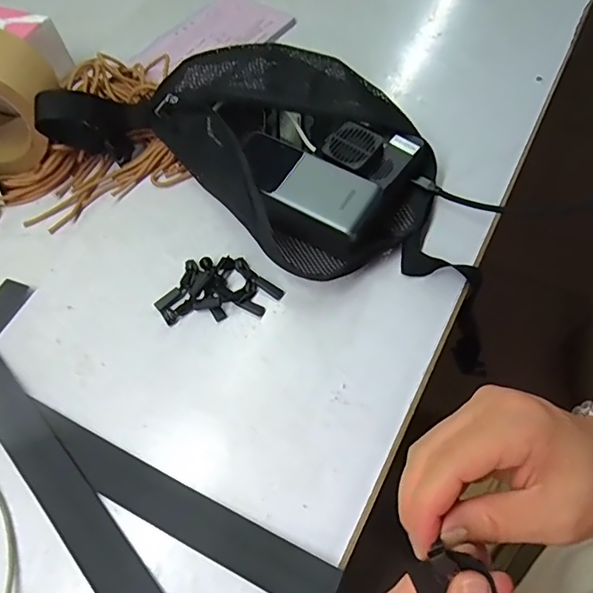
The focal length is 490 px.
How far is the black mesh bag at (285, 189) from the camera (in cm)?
44.3
